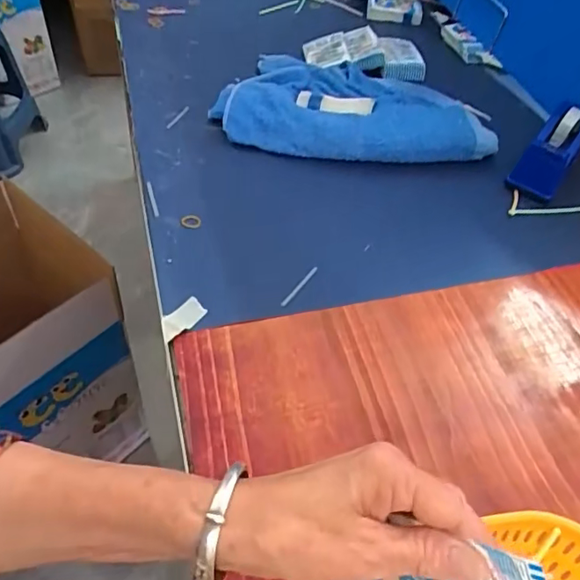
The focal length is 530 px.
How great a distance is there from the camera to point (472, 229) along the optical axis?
0.731 metres

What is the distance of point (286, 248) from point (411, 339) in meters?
0.400

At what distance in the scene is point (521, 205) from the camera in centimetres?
64.2

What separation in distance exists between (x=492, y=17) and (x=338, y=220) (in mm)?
413

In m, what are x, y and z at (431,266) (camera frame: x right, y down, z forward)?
(0.213, -0.035, 0.802)

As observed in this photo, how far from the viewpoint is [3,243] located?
85.6 cm

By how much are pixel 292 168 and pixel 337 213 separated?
110mm

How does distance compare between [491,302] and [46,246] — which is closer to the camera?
[491,302]

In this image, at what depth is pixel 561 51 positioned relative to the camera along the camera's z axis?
2.730 ft

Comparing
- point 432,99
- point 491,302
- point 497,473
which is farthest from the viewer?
point 432,99

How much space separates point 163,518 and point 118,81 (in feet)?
5.797

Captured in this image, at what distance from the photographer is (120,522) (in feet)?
0.843

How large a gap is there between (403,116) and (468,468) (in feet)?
1.464

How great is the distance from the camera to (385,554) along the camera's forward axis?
24.2cm

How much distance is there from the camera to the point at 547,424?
1.496 ft

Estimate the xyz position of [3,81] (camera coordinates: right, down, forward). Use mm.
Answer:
(-956, -698, 1771)

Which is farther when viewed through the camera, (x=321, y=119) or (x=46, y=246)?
(x=46, y=246)

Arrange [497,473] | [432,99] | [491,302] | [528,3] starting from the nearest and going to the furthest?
[497,473], [491,302], [432,99], [528,3]

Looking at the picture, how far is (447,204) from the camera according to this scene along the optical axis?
721 mm

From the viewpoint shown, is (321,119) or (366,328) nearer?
(366,328)

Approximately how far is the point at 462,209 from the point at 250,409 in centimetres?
43.2

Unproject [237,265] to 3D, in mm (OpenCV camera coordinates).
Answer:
(-87, -40, 888)

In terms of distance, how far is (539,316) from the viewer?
21.06 inches
